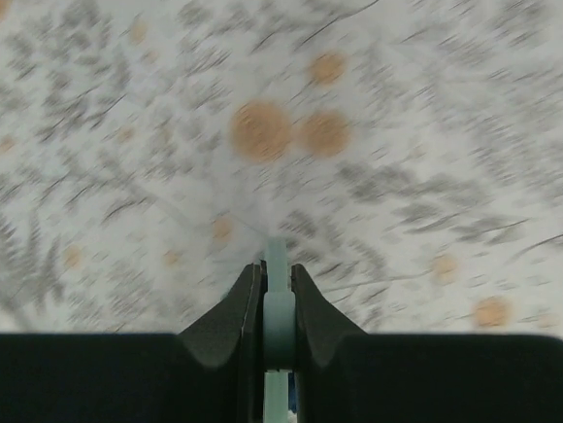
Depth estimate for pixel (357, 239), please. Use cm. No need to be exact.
25 centimeters, roughly.
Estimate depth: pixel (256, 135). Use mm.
Close to 263 millimeters.
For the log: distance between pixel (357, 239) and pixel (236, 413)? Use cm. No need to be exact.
I get 19 centimeters.
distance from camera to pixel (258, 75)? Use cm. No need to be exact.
Somewhere near 26 centimeters.
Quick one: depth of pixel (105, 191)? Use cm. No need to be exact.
29 centimeters.
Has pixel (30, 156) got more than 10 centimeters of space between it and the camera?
Yes.
